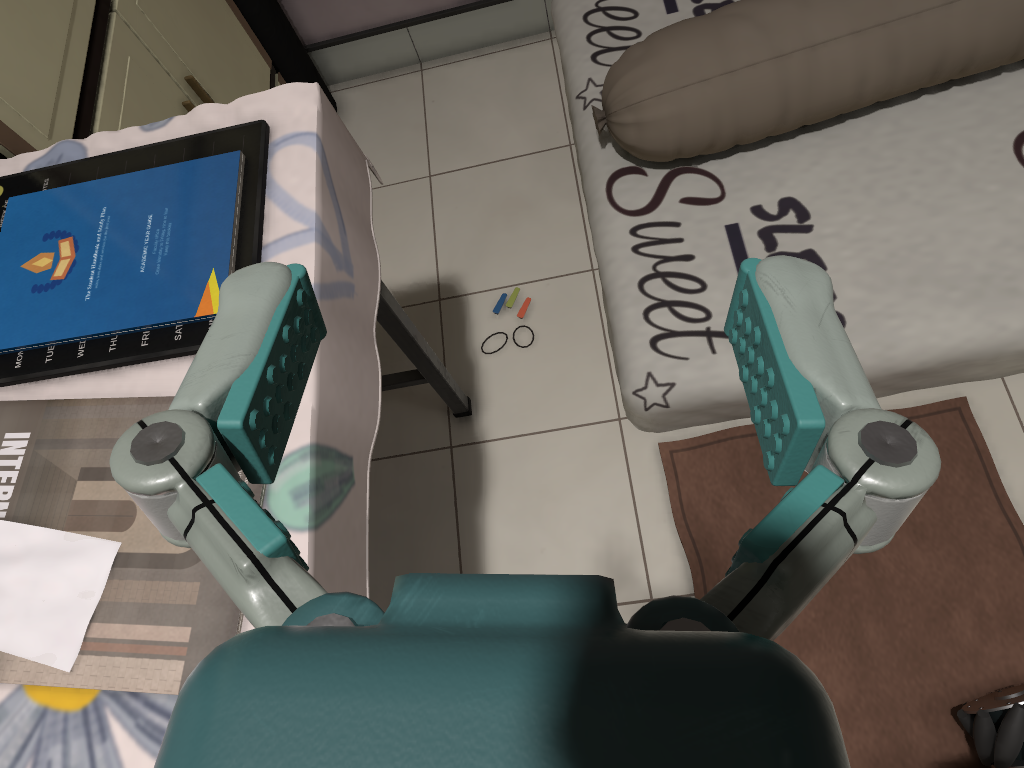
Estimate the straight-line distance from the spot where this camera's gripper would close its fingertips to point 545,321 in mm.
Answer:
1182

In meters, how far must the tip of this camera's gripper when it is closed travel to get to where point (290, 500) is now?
0.399

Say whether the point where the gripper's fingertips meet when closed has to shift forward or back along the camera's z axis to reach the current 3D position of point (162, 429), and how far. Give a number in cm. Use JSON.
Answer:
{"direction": "back", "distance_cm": 2.8}

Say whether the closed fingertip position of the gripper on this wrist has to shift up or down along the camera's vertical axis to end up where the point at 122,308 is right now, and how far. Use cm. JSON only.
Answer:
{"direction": "up", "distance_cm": 4.3}

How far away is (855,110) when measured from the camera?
115.9 cm

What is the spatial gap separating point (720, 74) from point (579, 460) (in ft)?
2.091

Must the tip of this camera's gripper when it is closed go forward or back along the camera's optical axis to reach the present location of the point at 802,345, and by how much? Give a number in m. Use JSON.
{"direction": "back", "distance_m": 0.022}

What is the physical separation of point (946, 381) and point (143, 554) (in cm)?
113.1

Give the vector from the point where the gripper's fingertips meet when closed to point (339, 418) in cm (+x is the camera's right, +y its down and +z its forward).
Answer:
(-13.3, 4.2, 41.2)

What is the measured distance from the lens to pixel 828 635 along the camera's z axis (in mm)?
1016

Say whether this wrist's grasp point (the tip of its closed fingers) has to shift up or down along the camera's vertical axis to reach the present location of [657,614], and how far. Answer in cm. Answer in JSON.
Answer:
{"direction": "down", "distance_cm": 3.9}

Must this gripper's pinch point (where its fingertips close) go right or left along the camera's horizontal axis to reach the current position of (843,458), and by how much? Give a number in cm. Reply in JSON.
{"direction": "right", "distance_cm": 3.9}

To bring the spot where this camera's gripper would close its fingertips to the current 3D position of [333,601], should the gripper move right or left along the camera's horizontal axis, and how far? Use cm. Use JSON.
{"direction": "left", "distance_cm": 2.1}

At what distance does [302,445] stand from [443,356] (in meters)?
0.828

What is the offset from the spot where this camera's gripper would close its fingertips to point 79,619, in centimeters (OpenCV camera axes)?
(-28.9, 17.2, 34.5)

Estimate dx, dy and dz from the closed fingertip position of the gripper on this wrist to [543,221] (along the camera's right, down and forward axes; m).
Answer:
(0.060, -0.304, 1.257)

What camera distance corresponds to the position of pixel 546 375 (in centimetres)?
125.6

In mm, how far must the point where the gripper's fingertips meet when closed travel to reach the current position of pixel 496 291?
1231

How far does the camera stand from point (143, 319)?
1.762 ft

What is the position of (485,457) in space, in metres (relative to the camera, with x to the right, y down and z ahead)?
(-0.046, 0.128, 1.222)
